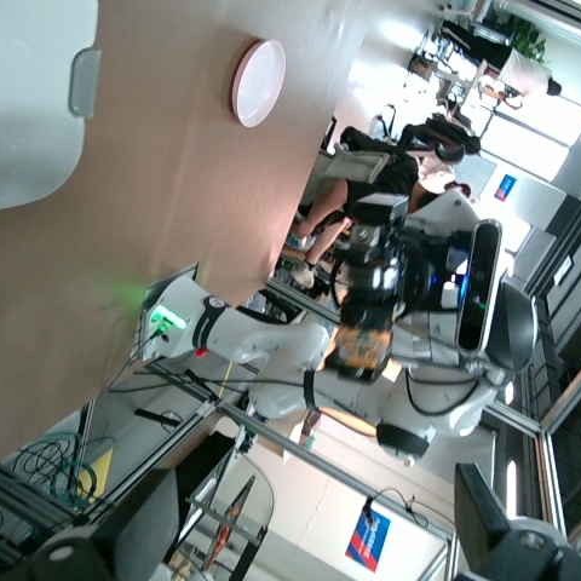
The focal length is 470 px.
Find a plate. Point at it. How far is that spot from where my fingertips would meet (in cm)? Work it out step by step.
Where the fingertips would meet: pixel (319, 473), depth ~ 16.4 cm
Plate: pixel (260, 75), depth ~ 100.1 cm
Forward = object depth - fingertip depth = 100.1 - 16.4 = 83.7 cm
Right of the fingertips ~ -17.8 cm
Down from the fingertips ~ -53.5 cm
Total distance = sqrt(forward**2 + right**2 + down**2) = sqrt(83.7**2 + (-17.8)**2 + (-53.5)**2) = 100.9 cm
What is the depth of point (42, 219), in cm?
66.2
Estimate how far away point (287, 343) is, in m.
1.115
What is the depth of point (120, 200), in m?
0.795
